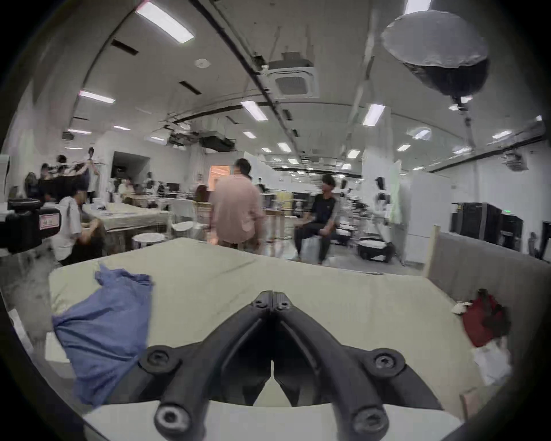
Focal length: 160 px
Q: How far is pixel (172, 253) from me, looking through this camera? In m, please. Use a full sentence.
A: The distance between the lens and pixel (172, 253) is 0.92 m.
Q: How far is pixel (372, 255) from me, looking through this camera? In m, please. Use a full sentence.
A: The distance between the lens and pixel (372, 255) is 2.52 m.
Q: How far is pixel (396, 182) from me, looking through this camera? In m, please. Use a full sentence.
A: The distance between the lens and pixel (396, 182) is 2.97 m.
Q: How far is pixel (273, 85) from me, looking through this camera? In m, please. Use a full sentence.
A: The distance between the lens and pixel (273, 85) is 2.57 m.
